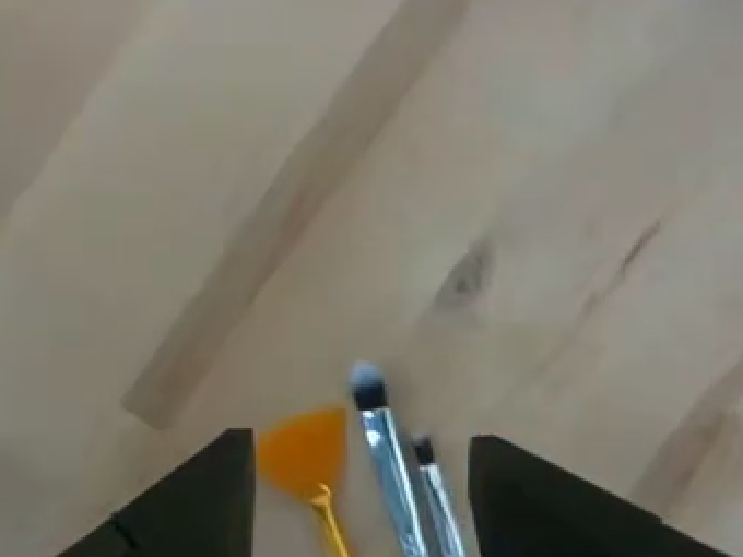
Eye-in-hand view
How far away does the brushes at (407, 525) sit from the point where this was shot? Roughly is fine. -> 0.16 m
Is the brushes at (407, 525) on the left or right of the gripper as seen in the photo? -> right
